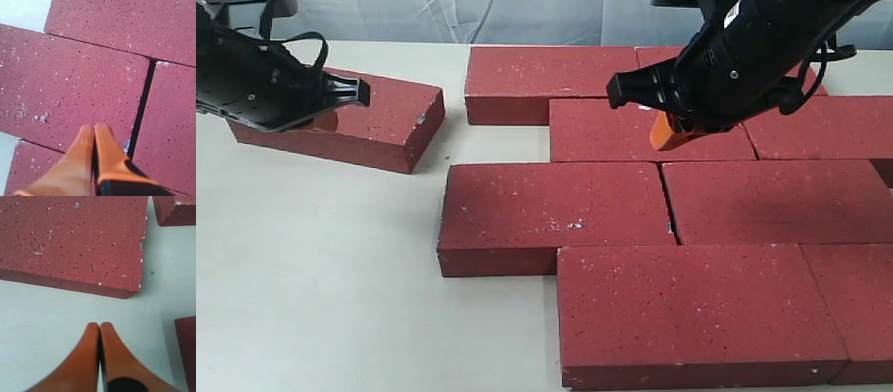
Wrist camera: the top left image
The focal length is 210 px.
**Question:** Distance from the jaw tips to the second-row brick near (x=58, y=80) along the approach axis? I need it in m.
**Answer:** 0.118

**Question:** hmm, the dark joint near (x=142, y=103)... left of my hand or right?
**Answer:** right

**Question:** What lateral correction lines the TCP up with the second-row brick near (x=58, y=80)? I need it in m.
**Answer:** left 0.039

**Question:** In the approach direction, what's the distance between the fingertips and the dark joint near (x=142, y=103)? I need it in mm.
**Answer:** 95

